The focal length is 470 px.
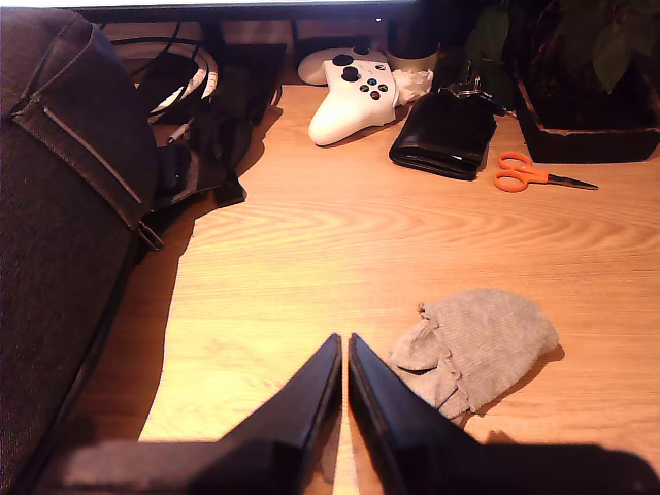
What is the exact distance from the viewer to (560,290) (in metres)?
0.376

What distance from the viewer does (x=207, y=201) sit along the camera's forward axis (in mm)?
475

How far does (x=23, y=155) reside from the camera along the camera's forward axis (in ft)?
0.878

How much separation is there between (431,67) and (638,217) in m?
0.271

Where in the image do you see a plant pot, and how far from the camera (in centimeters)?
[588,114], 44.9 centimeters

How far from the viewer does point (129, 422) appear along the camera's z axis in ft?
1.105

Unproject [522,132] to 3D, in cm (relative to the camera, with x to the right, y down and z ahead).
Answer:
(19.9, -12.6, 50.2)

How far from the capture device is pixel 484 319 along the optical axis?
318mm

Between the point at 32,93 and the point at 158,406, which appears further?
the point at 158,406

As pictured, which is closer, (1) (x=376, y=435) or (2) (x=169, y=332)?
(1) (x=376, y=435)

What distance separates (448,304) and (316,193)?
7.76 inches

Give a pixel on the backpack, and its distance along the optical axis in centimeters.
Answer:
(63,236), 28.3 centimeters

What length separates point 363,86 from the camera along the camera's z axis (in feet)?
1.656

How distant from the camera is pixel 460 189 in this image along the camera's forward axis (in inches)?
17.95

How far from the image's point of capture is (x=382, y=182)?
472 mm

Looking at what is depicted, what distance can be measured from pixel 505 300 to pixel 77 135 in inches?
12.18

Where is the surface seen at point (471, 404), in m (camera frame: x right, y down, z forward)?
(0.087, 0.099, 0.301)

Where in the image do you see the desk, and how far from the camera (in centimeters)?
[308, 258], 41.9 centimeters

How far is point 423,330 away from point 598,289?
15.9 centimetres

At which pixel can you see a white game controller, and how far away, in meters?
(357, 98), 0.495 meters

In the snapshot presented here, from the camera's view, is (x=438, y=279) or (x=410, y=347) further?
(x=438, y=279)

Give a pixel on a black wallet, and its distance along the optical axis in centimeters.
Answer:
[443,133], 47.2 centimeters
